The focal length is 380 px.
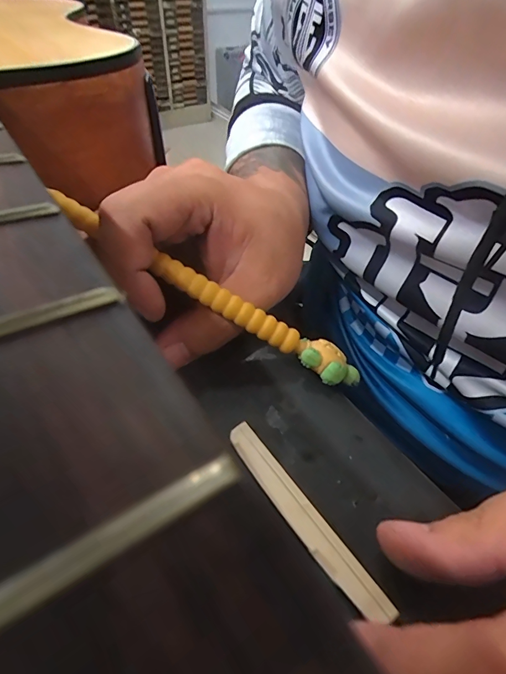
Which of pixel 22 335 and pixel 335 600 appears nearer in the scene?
pixel 335 600

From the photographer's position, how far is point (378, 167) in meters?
0.186

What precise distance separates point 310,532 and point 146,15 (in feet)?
9.088

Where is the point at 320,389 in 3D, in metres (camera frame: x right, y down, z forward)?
(0.029, 0.023, 0.163)

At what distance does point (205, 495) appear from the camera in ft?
0.435

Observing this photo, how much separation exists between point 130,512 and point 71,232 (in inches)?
5.19

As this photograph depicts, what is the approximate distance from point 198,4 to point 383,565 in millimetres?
2950

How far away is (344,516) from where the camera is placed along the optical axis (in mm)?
129

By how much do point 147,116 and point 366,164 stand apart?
0.115m

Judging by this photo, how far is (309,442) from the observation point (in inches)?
5.79

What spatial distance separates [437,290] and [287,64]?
7.76 inches

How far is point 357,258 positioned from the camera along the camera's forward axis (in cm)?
22.1

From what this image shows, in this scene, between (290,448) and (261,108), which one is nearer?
(290,448)

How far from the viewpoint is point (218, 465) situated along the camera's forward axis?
5.47 inches

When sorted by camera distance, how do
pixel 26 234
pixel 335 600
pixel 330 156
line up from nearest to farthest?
pixel 335 600 → pixel 26 234 → pixel 330 156

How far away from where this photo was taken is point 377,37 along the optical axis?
0.164 metres

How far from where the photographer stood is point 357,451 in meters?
0.144

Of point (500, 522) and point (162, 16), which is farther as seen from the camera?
point (162, 16)

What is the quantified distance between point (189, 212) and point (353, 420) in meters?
0.105

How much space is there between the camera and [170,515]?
12.7 centimetres

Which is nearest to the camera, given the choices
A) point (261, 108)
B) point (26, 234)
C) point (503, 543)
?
point (503, 543)

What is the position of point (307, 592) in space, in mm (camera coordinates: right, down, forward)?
(19, 88, 131)

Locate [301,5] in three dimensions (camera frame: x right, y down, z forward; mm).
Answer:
(25, -172, 197)
